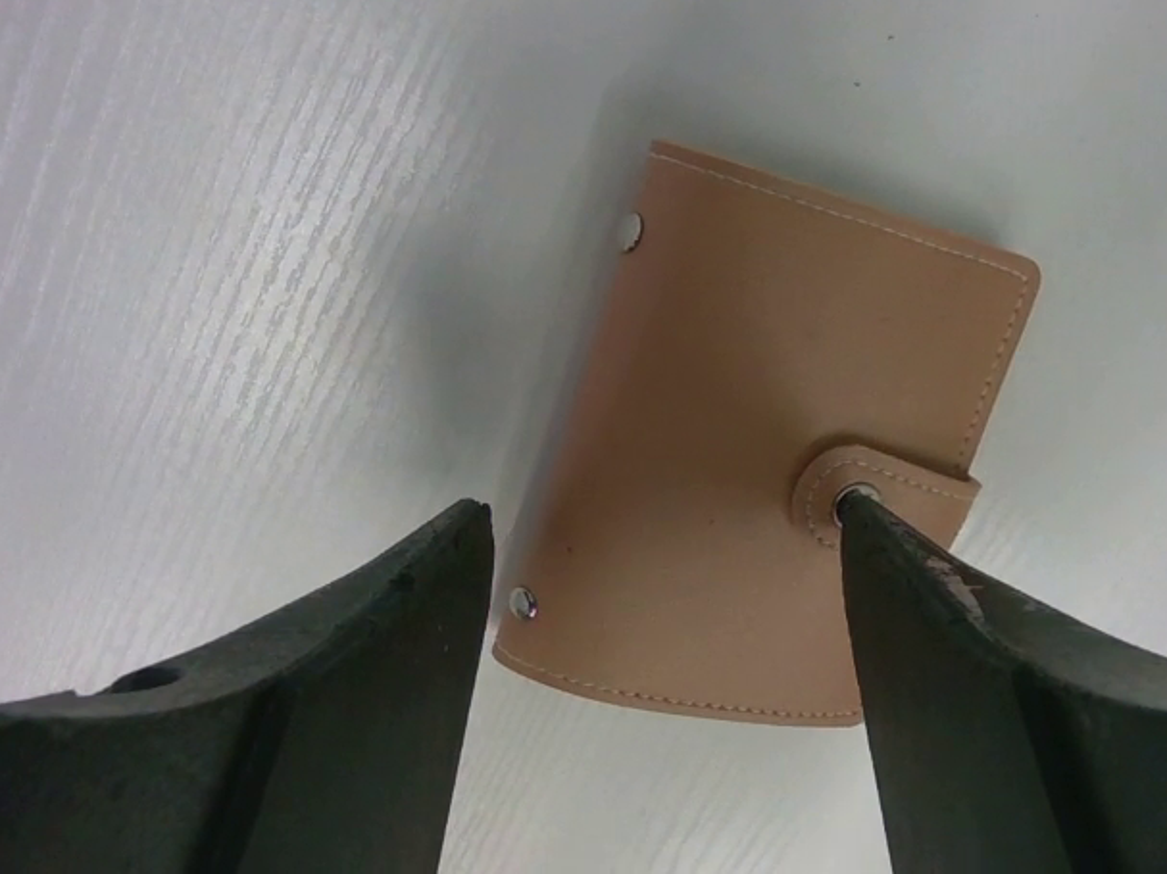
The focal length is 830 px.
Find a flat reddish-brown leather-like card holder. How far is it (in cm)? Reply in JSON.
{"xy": [771, 394], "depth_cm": 14.8}
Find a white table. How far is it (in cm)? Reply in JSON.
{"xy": [137, 241], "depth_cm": 13.7}
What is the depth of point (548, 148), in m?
0.143
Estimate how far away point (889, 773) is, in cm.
11.6
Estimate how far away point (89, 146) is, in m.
0.131
